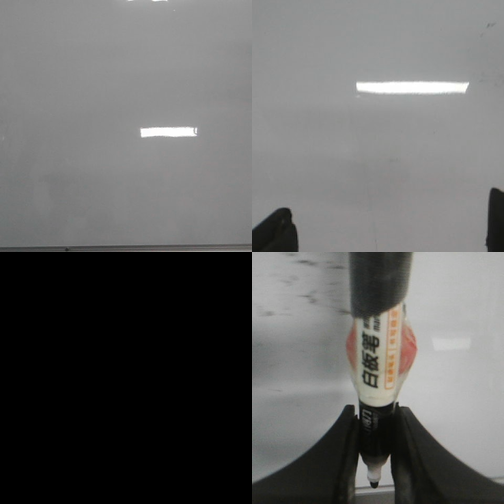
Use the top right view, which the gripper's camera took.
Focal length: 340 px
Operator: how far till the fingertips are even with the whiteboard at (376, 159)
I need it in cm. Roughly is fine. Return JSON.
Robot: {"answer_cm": 24}
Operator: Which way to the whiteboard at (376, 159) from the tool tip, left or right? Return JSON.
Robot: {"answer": "left"}
